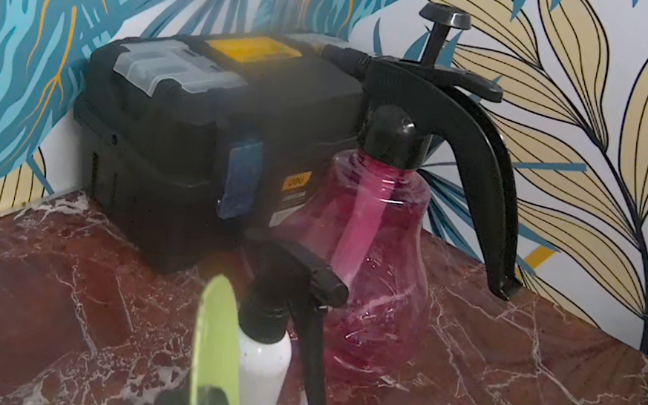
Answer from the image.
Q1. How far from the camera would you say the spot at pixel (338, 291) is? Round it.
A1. Roughly 27 centimetres from the viewpoint.

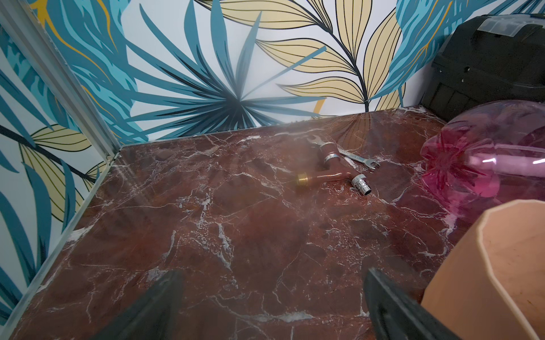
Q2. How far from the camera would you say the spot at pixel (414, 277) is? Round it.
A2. Roughly 22 centimetres from the viewpoint.

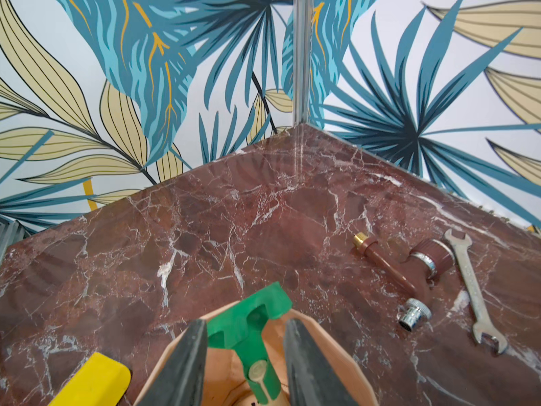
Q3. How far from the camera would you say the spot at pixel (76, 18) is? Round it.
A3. Roughly 33 centimetres from the viewpoint.

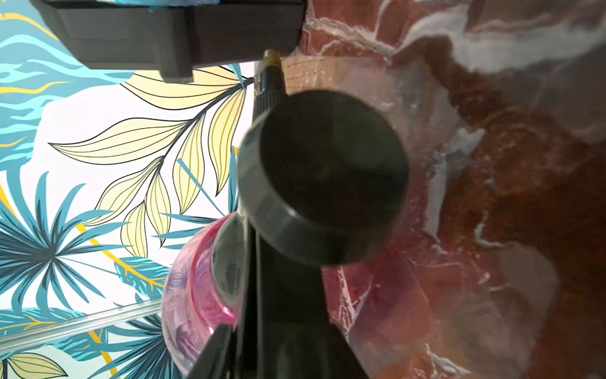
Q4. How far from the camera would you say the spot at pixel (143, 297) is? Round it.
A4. Roughly 79 centimetres from the viewpoint.

